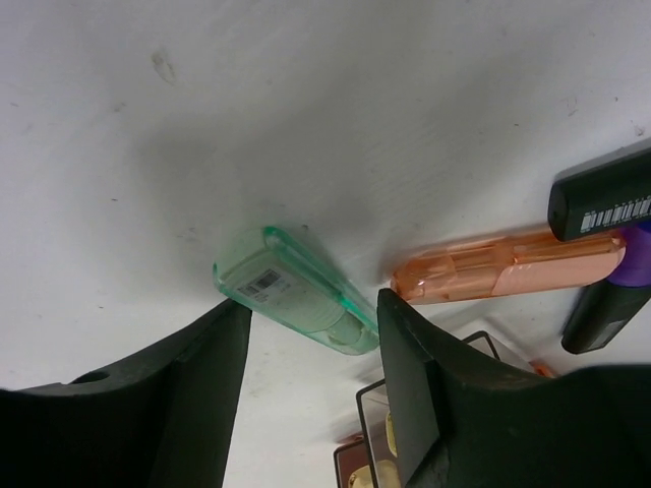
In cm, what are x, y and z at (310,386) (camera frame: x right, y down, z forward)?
(-0.9, 7.6, 21.7)

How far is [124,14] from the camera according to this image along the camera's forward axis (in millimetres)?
77

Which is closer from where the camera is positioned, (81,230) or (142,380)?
(142,380)

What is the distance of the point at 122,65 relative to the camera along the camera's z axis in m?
0.083

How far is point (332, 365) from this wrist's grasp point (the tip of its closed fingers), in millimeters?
67

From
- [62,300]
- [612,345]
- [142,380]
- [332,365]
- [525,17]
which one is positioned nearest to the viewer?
[142,380]

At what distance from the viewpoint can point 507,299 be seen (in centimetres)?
17.9

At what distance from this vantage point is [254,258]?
0.119 metres

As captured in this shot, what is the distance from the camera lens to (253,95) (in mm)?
92

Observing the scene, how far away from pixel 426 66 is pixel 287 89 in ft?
0.109

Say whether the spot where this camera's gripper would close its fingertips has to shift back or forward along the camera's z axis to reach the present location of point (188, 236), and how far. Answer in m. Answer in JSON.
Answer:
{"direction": "back", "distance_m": 0.027}

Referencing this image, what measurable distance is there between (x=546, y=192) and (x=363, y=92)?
0.248ft

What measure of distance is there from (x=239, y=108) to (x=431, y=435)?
0.079 meters

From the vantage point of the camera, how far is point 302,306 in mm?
137

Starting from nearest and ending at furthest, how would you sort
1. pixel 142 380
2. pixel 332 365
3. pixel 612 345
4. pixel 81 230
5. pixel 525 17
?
1. pixel 142 380
2. pixel 525 17
3. pixel 81 230
4. pixel 332 365
5. pixel 612 345

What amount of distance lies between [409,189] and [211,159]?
0.058 meters

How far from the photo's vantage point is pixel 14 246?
0.114 meters

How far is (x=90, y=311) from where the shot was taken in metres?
0.141

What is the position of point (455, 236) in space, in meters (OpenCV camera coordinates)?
(0.045, -0.004, 0.141)

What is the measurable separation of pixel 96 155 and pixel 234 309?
0.056 metres

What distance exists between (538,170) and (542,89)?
2.9 centimetres

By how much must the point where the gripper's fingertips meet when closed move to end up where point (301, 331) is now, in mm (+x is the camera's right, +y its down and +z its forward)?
(-4, 12, 0)

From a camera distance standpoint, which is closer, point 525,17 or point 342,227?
point 525,17

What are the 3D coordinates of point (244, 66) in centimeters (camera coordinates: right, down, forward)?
(-1.8, -3.9, 8.7)

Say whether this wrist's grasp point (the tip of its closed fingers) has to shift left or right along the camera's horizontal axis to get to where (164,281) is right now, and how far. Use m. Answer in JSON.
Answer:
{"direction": "left", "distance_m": 0.050}

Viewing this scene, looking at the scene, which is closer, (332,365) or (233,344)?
(233,344)

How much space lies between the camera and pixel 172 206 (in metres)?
0.113
